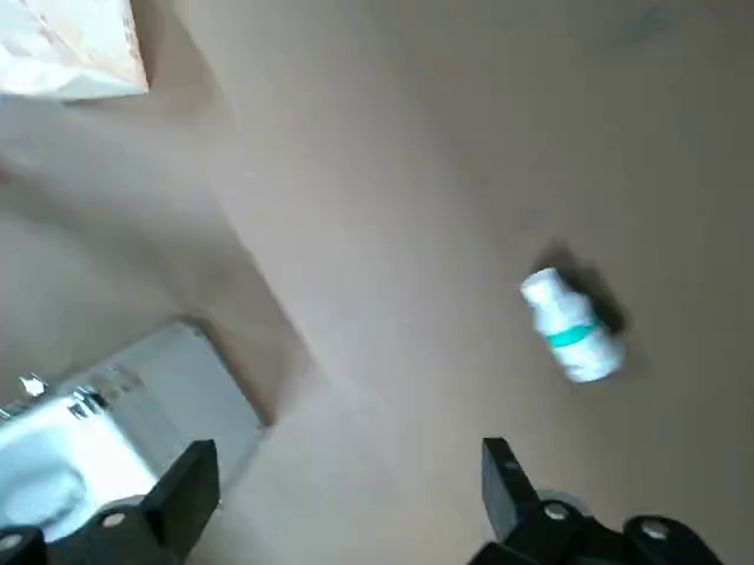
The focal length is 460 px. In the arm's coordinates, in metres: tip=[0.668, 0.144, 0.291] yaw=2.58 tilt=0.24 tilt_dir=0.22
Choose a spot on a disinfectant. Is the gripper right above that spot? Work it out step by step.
Disinfectant: pixel (582, 344)
Spot straight below the gripper: (422, 258)
Gap right in the picture ≈ 0.139 m
Gap up in the picture ≈ -0.061 m
Picture right, in the arm's axes = (cos(yaw), sin(yaw)) = (cos(2.58), sin(2.58)) = (-0.846, 0.533)
Picture up, in the arm's axes = (-sin(yaw), cos(yaw)) = (-0.533, -0.846)
Move = gap right × picture right + gap up × picture up = 0.139 × (-0.846, 0.533) + (-0.061) × (-0.533, -0.846) = (-0.085, 0.126) m
Target = tip + move = (0.668, 0.144) + (-0.085, 0.126) = (0.583, 0.270) m
Distance to move = √((-0.085)² + 0.126²) = 0.152 m
Lined up (within 0.02 m)? 0.152 ≥ 0.02, so no
